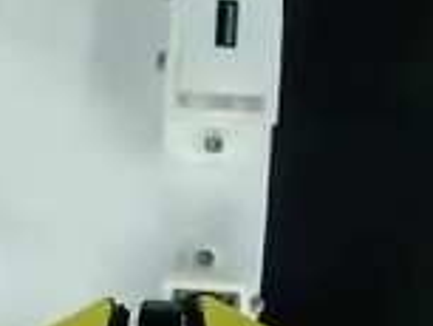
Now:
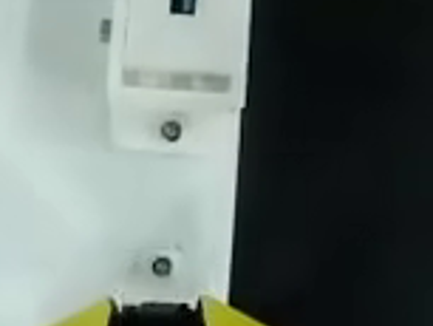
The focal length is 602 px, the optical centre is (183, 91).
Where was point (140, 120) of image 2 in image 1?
[188, 135]
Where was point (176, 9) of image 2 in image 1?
[220, 43]
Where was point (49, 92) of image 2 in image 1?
[111, 111]
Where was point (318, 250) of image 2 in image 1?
[338, 247]
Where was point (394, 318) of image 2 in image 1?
[404, 307]
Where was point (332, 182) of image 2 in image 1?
[350, 188]
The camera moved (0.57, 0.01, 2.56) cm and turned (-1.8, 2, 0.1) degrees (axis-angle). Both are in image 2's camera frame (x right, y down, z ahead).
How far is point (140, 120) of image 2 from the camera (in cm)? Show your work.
Match in image 1: (188, 135)
Lens distortion: small
Without the rotation = (188, 135) rotated by (1.8, -2, -0.1) degrees = (167, 116)
Parallax in x = 167 - 140 = 27 px
Pixels from centre = 167 - 183 = -16 px
Depth = (focal length × move right - pixels from centre × move ahead) / parallax = (602 × 0.57 - (-16) × 2.56) / 27 = (343.14 - (-40.96)) / 27 = 384.1 / 27 = 14.2 cm
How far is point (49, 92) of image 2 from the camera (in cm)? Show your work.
Match in image 1: (111, 111)
Lens distortion: small
Without the rotation = (111, 111) rotated by (1.8, -2, -0.1) degrees = (90, 92)
Parallax in x = 90 - 49 = 41 px
Pixels from centre = 90 - 183 = -93 px
Depth = (focal length × move right - pixels from centre × move ahead) / parallax = (602 × 0.57 - (-93) × 2.56) / 41 = (343.14 - (-238.08)) / 41 = 581.22 / 41 = 14.2 cm
